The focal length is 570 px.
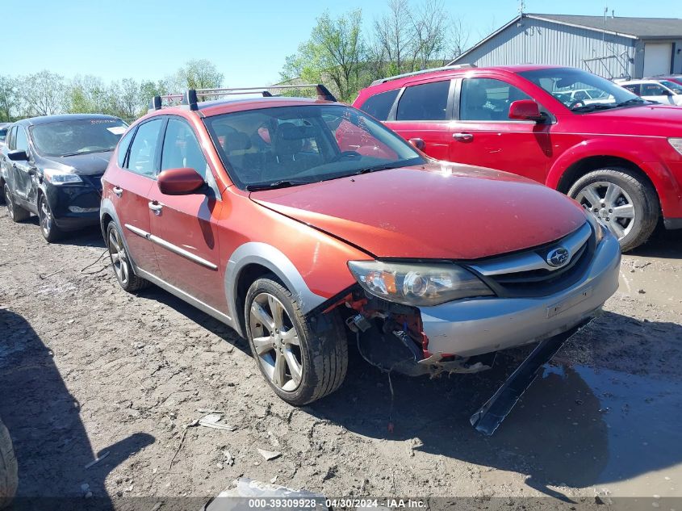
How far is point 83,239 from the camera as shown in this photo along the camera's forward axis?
8547 mm

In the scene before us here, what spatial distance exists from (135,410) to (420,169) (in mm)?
2382

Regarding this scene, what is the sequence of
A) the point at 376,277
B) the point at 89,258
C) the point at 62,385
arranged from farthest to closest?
the point at 89,258
the point at 62,385
the point at 376,277

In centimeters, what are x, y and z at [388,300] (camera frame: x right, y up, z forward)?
(22, -21, 262)

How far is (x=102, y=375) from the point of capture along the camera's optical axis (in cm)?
396

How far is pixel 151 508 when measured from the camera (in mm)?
2621

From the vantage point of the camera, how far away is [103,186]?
5523mm

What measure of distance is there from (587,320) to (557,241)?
1.69 feet

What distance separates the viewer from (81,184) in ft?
26.1

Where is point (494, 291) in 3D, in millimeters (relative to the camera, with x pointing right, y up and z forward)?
(701, -166, 2615)

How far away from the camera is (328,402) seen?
11.0 ft

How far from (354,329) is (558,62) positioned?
125 feet

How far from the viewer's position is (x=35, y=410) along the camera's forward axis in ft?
11.7

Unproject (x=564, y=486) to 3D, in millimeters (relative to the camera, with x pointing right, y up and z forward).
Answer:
(983, -1015, 2516)

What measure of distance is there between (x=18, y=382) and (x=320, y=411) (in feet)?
7.25

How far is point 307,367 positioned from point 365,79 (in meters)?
34.1

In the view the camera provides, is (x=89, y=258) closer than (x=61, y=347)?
No

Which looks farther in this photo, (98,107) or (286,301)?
(98,107)

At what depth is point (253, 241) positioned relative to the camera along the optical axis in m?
3.23

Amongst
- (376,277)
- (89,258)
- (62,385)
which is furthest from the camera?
(89,258)

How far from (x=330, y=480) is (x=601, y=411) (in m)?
1.48

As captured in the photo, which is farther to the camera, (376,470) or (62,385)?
(62,385)

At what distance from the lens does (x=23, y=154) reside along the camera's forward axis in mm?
8688
